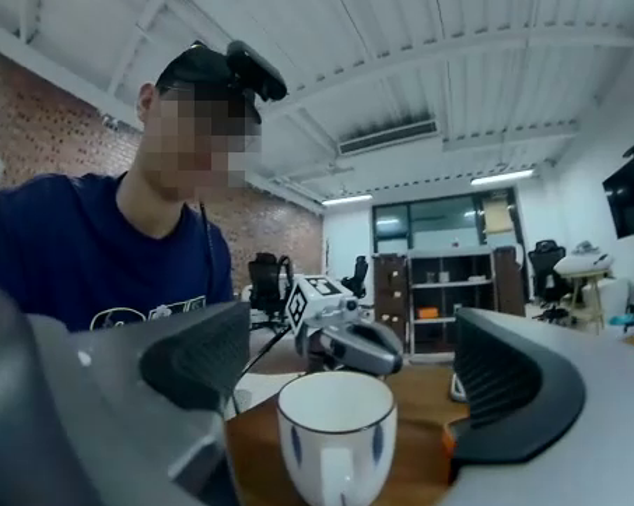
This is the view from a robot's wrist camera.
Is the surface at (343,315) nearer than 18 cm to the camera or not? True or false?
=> false
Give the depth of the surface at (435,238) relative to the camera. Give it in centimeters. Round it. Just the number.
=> 435
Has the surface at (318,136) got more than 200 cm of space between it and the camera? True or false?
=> true
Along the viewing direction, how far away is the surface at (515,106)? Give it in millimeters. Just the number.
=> 1559
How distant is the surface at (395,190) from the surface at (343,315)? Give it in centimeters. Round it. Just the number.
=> 500
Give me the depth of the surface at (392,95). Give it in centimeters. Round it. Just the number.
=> 190
